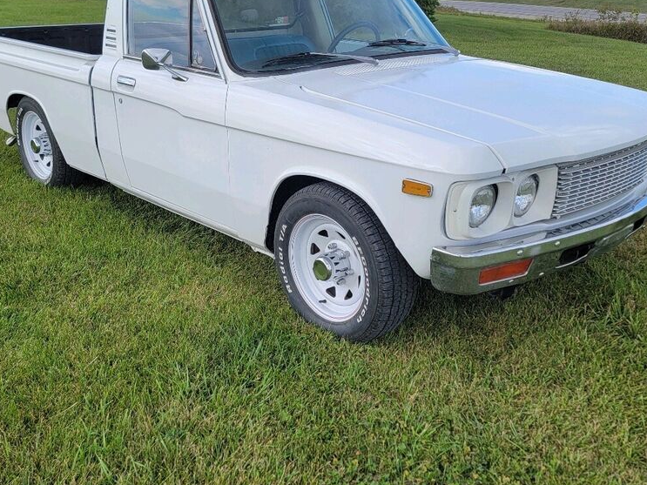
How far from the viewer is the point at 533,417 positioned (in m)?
2.93

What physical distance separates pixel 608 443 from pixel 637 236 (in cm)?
253

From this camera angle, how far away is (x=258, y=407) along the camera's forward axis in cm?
292

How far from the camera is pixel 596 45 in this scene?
1728 cm

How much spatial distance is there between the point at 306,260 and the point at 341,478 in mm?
1249

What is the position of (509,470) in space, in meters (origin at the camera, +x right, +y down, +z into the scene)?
(0.70, 0.86, 2.63)

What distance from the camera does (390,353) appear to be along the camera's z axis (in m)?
3.35

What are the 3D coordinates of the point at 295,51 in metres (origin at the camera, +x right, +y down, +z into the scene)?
(-0.16, -1.07, 3.87)

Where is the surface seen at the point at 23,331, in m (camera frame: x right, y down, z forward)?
(-1.50, 0.44, 3.42)

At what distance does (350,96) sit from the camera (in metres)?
3.28

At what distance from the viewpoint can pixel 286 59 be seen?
3.78 meters

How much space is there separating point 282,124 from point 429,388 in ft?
4.55

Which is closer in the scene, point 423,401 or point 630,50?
point 423,401

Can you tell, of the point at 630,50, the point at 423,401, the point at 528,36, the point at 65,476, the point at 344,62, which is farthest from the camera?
the point at 528,36

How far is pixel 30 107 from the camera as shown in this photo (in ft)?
17.4

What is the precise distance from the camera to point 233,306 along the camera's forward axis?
3712mm

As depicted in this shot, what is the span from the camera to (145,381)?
308 centimetres

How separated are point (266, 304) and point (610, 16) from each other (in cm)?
2117

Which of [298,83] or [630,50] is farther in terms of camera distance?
[630,50]

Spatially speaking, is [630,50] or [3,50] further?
[630,50]

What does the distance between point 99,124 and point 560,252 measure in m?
2.98

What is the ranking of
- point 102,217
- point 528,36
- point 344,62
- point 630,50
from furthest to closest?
point 528,36 → point 630,50 → point 102,217 → point 344,62

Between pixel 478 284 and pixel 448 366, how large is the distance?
55 centimetres
